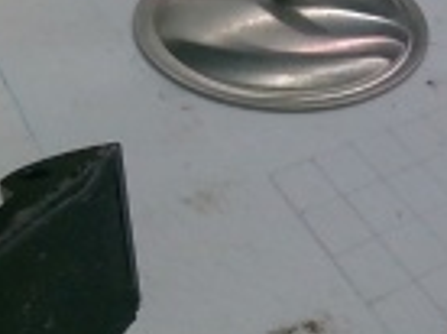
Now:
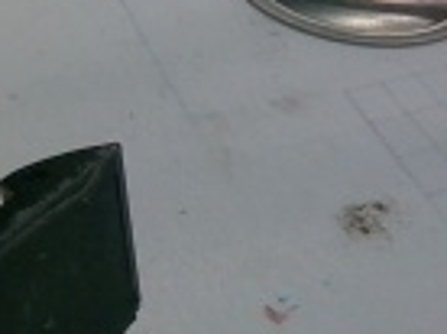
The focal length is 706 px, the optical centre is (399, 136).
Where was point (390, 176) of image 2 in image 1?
[324, 283]
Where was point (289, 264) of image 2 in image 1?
out of view
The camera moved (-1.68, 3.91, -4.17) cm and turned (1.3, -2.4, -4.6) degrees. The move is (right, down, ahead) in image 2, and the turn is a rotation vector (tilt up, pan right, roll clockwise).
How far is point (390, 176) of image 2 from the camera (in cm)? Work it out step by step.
Match in image 1: (324, 283)
Lens distortion: small
With the camera's turn undone = (324, 283) rotated by (-1.3, 2.4, 4.6) degrees = (341, 294)
Parallax in y = 294 − 176 = 118 px
Pixels from centre = 294 − 136 = 158 px
Depth = (focal length × move down − pixels from centre × move ahead) ÷ parallax = (706 × 3.91 − 158 × (-4.17)) ÷ 118 = (2760.46 − (-658.86)) ÷ 118 = 3419.32 ÷ 118 = 29.0 cm
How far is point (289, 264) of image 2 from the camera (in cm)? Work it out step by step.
Match in image 1: out of view, so can't triangulate
Estimated depth ≈ 24.9 cm
